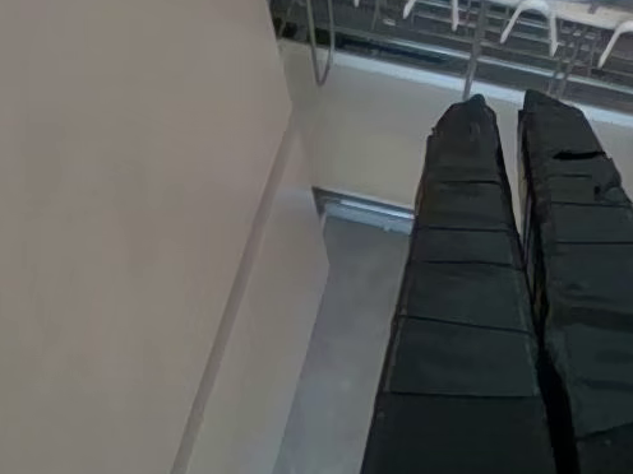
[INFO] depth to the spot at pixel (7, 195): 25.3 cm
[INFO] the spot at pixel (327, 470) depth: 82.7 cm
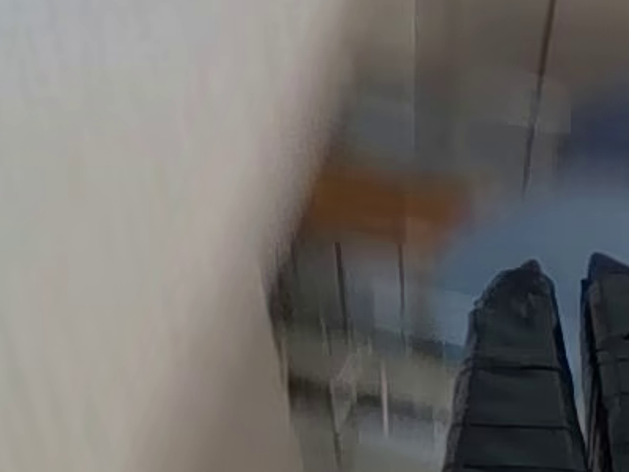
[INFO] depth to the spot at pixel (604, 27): 73.4 cm
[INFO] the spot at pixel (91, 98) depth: 33.5 cm
